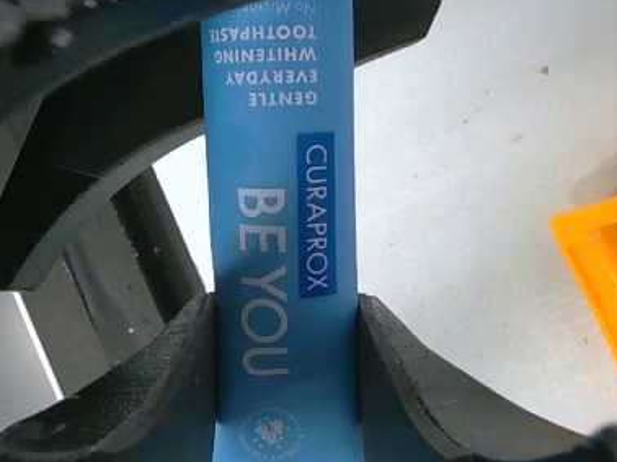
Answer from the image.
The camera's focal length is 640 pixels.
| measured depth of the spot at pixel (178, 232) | 44 centimetres. |
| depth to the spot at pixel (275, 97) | 12 centimetres. |
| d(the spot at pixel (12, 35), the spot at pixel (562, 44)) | 31 centimetres. |
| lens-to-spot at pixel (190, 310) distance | 13 centimetres. |
